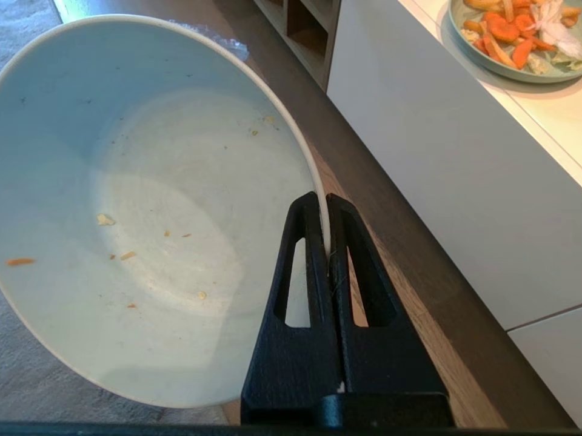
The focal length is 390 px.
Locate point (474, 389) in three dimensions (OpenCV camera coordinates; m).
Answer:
(0.334, 0.313, 0.701)

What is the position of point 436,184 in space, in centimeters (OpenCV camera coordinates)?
(23.9, -5.5, 64.2)

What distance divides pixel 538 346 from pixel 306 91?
747mm

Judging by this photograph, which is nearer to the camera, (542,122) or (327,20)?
(542,122)

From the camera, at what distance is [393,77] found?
623 millimetres

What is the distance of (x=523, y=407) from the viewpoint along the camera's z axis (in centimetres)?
69.3

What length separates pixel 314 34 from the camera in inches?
35.26

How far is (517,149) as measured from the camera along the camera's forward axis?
18.51 inches

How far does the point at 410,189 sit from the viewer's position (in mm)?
721

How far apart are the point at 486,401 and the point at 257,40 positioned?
1020mm

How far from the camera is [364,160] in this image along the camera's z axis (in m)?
0.911

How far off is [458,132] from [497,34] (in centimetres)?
12.8

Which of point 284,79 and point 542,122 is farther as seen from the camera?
point 284,79

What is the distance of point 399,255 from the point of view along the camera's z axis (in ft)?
2.653

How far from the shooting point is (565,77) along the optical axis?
1.488 ft

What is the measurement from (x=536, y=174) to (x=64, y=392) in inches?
31.31

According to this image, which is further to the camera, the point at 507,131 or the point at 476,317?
the point at 476,317

